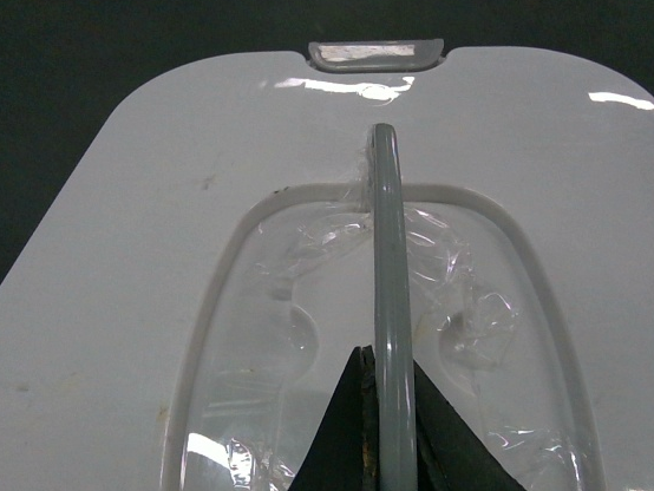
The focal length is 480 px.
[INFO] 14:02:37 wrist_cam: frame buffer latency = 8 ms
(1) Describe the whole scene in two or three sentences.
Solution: A glossy white plastic surface with rounded corners fills most of the view, with a grey tab at its far edge and a recessed panel covered by crinkled clear plastic. A slim grey bar stands out down the middle, with dark pointed gripper fingers at the bottom. The background beyond the white surface is very dark.
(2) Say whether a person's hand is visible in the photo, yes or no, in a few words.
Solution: No, no hand is visible.
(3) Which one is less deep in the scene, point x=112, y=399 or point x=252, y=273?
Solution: point x=112, y=399
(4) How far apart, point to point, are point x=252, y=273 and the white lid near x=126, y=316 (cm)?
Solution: 3.7 cm
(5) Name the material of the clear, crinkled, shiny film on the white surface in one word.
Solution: Plastic
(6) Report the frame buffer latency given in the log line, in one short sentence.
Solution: The frame buffer latency is 8 ms.
